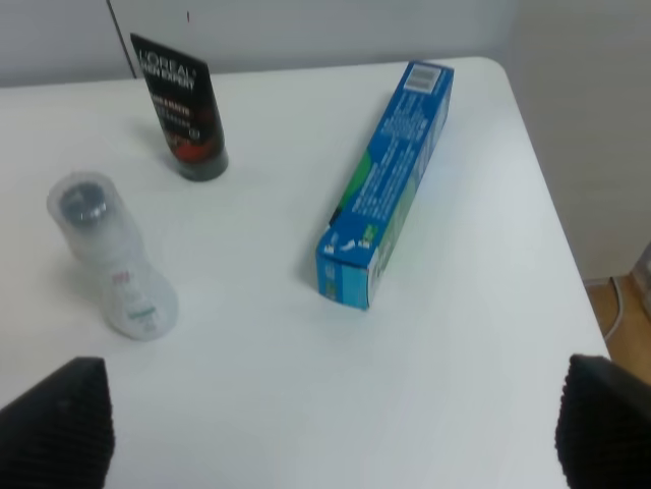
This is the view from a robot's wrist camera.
### the grey cap at (85, 203), width
3.6 cm.

### What depth does the camera see the grey cap at (85, 203) at?
34.4 cm.

### Measure longest side of the grey cap at (85, 203).
5.2 cm.

